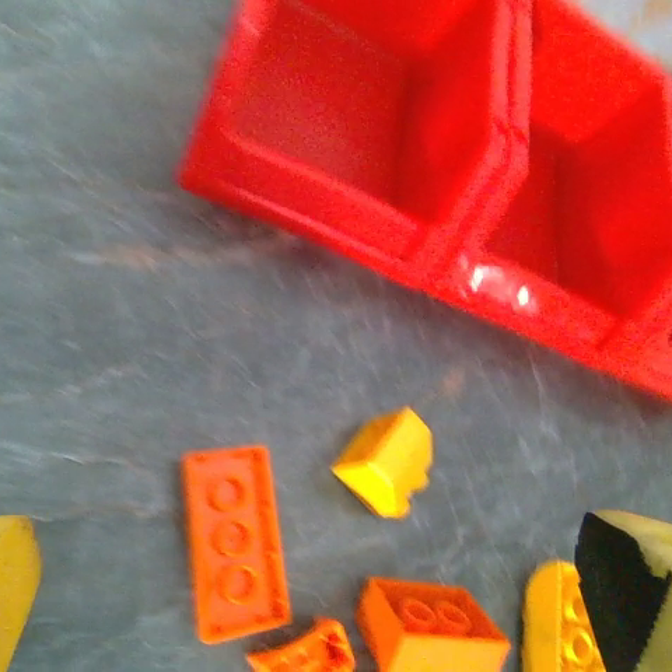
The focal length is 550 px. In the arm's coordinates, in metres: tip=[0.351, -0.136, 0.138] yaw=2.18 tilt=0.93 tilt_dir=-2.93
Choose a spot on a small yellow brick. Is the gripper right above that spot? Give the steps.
Small yellow brick: at (385, 462)
Where the gripper would land: (148, 550)
Error right in the picture ≈ 0.081 m
Error up in the picture ≈ 0.032 m
Picture right, in the arm's axes = (cos(yaw), sin(yaw)) = (cos(2.18), sin(2.18)) = (-0.572, 0.820)
Picture up, in the arm's axes = (-sin(yaw), cos(yaw)) = (-0.820, -0.572)
Move = error right × picture right + error up × picture up = 0.081 × (-0.572, 0.820) + 0.032 × (-0.820, -0.572) = (-0.073, 0.048) m
Target = tip + move = (0.351, -0.136) + (-0.073, 0.048) = (0.278, -0.088) m
Distance to move = √((-0.073)² + 0.048²) = 0.087 m
Lined up (within 0.02 m)? 0.087 ≥ 0.02, so no
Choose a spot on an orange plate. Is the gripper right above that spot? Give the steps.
Orange plate: at (234, 539)
Where the gripper would land: (148, 550)
Error right in the picture ≈ 0.028 m
Error up in the picture ≈ 0.004 m
Picture right, in the arm's axes = (cos(yaw), sin(yaw)) = (cos(2.18), sin(2.18)) = (-0.572, 0.820)
Picture up, in the arm's axes = (-sin(yaw), cos(yaw)) = (-0.820, -0.572)
Move = error right × picture right + error up × picture up = 0.028 × (-0.572, 0.820) + 0.004 × (-0.820, -0.572) = (-0.019, 0.021) m
Target = tip + move = (0.351, -0.136) + (-0.019, 0.021) = (0.332, -0.115) m
Distance to move = √((-0.019)² + 0.021²) = 0.028 m
Lined up (within 0.02 m)? 0.028 ≥ 0.02, so no
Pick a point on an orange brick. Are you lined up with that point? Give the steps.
Orange brick: at (430, 623)
Where the gripper would land: (148, 550)
Error right in the picture ≈ 0.099 m
Error up in the picture ≈ -0.025 m
Picture right, in the arm's axes = (cos(yaw), sin(yaw)) = (cos(2.18), sin(2.18)) = (-0.572, 0.820)
Picture up, in the arm's axes = (-sin(yaw), cos(yaw)) = (-0.820, -0.572)
Move = error right × picture right + error up × picture up = 0.099 × (-0.572, 0.820) + (-0.025) × (-0.820, -0.572) = (-0.036, 0.095) m
Target = tip + move = (0.351, -0.136) + (-0.036, 0.095) = (0.315, -0.041) m
Distance to move = √((-0.036)² + 0.095²) = 0.102 m
Lined up (within 0.02 m)? 0.102 ≥ 0.02, so no
